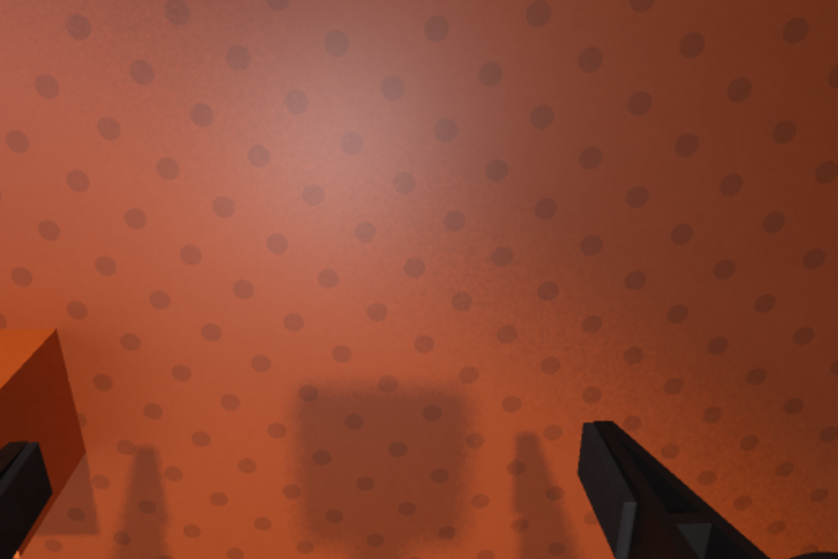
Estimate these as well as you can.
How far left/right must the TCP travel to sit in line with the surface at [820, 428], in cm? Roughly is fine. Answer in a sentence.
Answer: It's 11cm to the right.
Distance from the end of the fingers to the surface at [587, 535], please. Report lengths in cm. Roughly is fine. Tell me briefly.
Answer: 10cm from the fingertips.
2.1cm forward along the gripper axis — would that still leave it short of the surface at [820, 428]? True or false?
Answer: true
